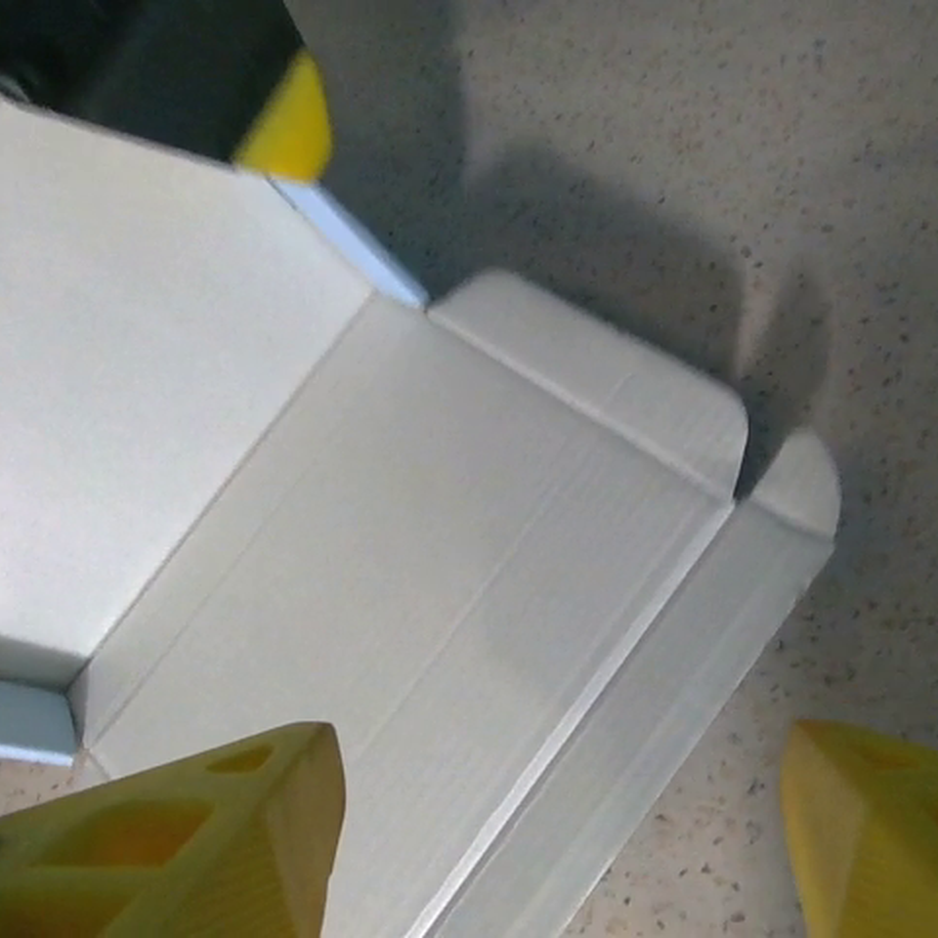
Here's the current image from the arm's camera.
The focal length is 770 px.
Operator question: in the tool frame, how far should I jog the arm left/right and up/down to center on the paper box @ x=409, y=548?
left by 0.046 meters, then down by 0.056 meters
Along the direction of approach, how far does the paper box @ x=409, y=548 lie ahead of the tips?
0.141 meters
